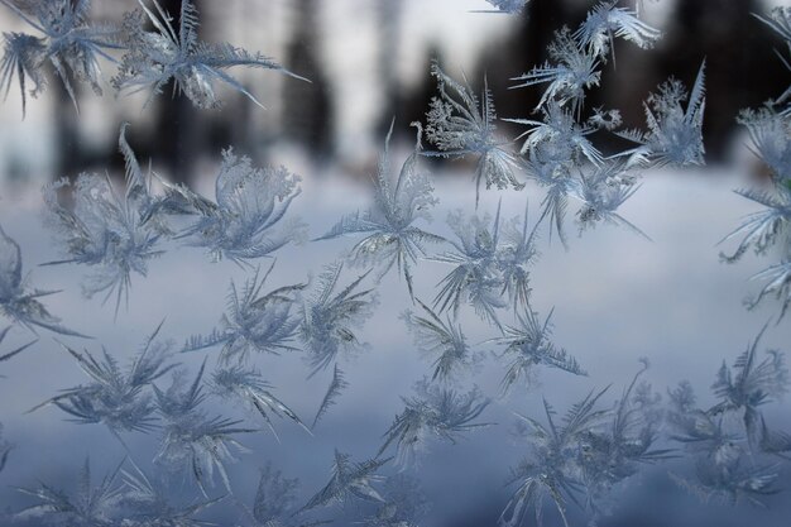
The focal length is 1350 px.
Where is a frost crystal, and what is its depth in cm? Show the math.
Pixel: (106, 226)
Endpoints: (116, 312), (121, 128)
Apparent size = sqrt((121 - 116)**2 + (312 - 128)**2) = 184 px
Actual size ~ 2.5 cm
Distance = focal length * actual size / apparent size = 1350 * 2.5 / 184 = 18.3 cm
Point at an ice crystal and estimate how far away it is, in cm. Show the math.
Pixel: (392, 219)
Endpoints: (379, 276), (415, 152)
Apparent size = sqrt((415 - 379)**2 + (276 - 152)**2) = 129 px
Actual size ~ 1.8 cm
Distance = focal length * actual size / apparent size = 1350 * 1.8 / 129 = 18.8 cm
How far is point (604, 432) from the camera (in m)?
0.194
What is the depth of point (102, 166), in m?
0.186
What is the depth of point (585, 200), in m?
0.190
